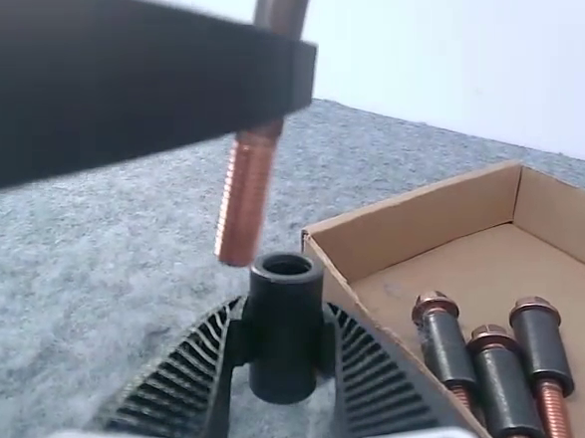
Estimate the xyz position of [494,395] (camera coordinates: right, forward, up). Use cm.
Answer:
(7.3, 15.9, -6.4)

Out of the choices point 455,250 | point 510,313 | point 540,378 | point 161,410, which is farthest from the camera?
point 455,250

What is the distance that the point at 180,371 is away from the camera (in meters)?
0.10

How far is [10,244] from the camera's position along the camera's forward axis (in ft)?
0.87

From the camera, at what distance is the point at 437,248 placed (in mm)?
257

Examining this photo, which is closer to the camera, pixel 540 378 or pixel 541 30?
pixel 540 378

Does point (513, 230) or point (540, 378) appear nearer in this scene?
point (540, 378)

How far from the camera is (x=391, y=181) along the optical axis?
0.33 meters

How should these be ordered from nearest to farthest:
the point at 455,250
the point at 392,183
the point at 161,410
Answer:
the point at 161,410
the point at 455,250
the point at 392,183

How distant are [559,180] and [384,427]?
0.21m

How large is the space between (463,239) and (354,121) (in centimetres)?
20.6

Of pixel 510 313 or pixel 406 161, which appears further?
pixel 406 161

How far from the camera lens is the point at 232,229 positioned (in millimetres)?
99

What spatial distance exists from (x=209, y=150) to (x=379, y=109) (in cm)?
18.3

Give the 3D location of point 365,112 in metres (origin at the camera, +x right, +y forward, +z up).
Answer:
(0.075, 0.457, 0.109)

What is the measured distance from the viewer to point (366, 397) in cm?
8.9

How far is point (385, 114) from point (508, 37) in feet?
0.43

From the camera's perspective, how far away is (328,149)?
38.0 centimetres

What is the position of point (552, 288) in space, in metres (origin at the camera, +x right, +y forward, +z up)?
(0.134, 0.226, -0.036)

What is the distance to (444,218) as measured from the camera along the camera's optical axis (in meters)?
0.25

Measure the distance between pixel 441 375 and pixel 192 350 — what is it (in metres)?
0.11

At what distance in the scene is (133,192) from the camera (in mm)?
317

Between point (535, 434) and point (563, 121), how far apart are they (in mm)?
295
